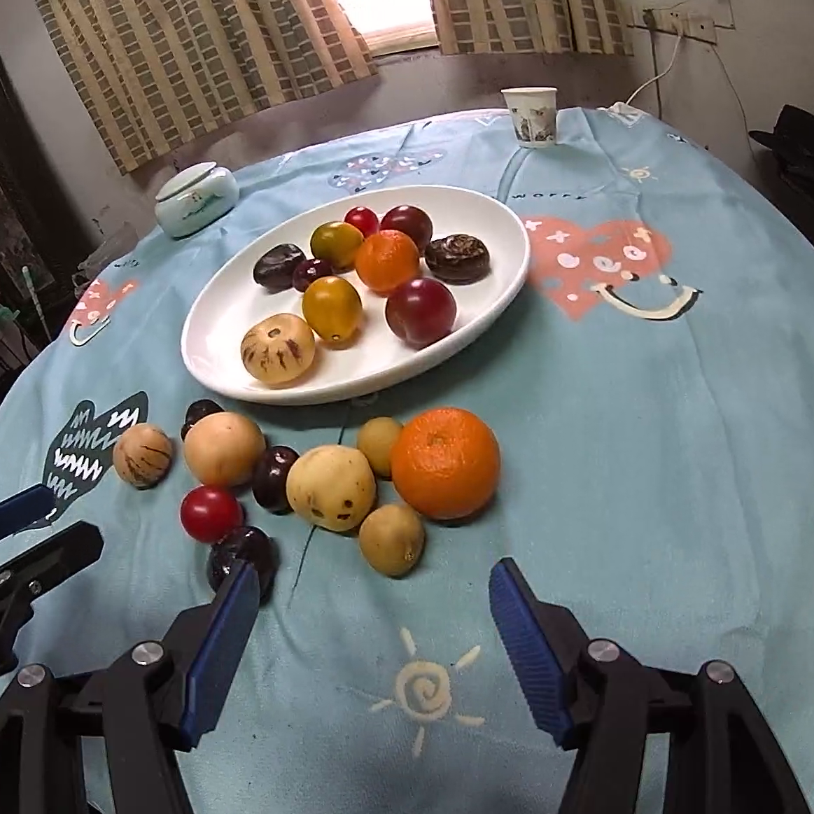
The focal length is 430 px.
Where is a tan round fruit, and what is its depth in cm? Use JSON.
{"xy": [330, 484], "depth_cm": 18.0}
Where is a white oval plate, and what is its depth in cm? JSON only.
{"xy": [216, 323], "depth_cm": 31.4}
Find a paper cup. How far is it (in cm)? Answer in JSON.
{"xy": [531, 106], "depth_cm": 37.0}
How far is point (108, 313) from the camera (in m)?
0.46
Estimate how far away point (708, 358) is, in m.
0.19
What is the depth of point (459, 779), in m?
0.12
